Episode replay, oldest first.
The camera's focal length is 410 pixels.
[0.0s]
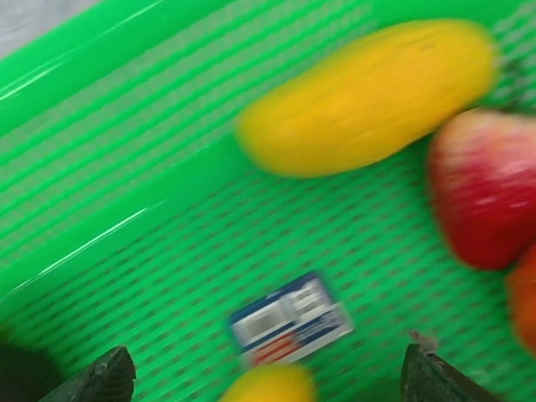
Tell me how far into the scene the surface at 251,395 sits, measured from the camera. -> Around 15.8 centimeters.
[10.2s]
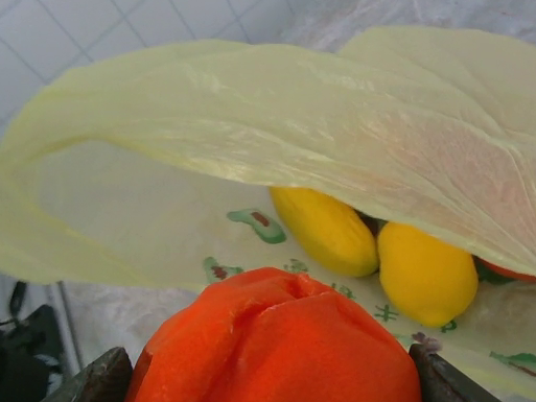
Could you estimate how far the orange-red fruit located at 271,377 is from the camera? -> Around 7.1 centimeters.
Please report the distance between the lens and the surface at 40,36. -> Around 50.6 centimeters.
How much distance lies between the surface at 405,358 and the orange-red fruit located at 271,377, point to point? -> Around 3.1 centimeters.
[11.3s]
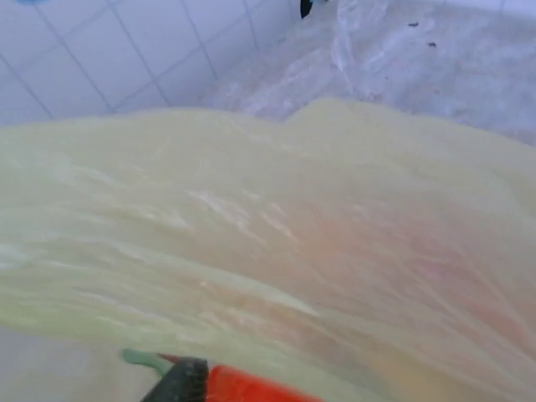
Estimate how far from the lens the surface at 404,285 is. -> Around 23.6 centimeters.
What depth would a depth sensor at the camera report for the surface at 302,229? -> Around 25.4 centimeters.
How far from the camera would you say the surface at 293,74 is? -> Around 51.3 centimeters.
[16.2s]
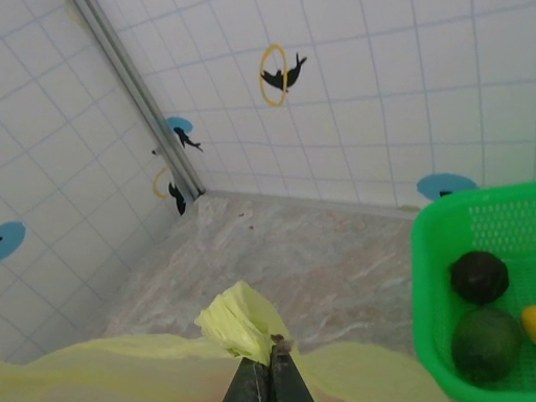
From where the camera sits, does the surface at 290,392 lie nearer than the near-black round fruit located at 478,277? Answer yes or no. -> Yes.
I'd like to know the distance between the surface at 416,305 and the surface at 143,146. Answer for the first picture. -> Around 15.2 centimeters.
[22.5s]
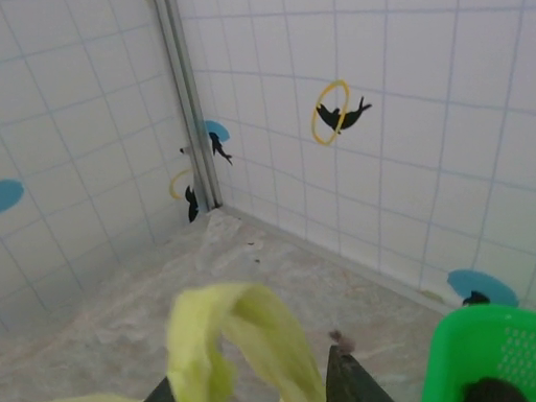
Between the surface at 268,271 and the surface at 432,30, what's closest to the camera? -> The surface at 432,30.
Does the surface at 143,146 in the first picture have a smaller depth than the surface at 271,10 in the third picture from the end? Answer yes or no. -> Yes.
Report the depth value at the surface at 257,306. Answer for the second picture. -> Around 8.4 centimeters.
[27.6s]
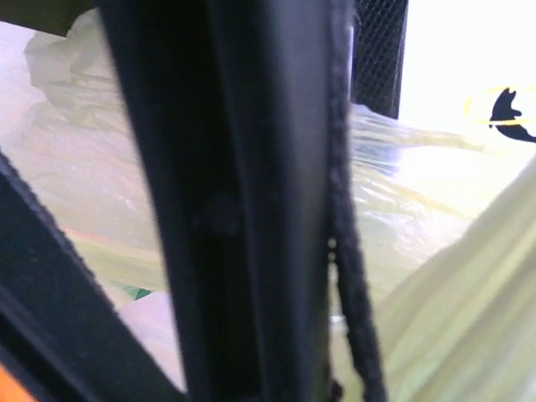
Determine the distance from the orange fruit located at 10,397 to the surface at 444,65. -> Around 61.7 centimeters.
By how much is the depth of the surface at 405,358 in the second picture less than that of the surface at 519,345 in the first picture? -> 10.7 centimeters.
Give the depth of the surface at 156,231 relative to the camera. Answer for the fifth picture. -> Around 85.9 centimeters.
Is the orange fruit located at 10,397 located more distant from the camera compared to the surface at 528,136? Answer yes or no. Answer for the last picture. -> No.
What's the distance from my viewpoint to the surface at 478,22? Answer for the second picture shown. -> Around 44.8 centimeters.
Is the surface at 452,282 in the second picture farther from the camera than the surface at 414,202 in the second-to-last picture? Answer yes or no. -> No.
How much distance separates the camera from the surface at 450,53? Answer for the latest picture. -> Around 58.4 centimeters.
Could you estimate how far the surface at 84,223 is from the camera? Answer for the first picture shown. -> Around 20.8 centimeters.
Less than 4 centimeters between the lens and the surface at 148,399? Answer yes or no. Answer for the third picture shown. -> No.
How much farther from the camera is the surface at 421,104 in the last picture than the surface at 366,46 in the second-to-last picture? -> 9.6 centimeters.
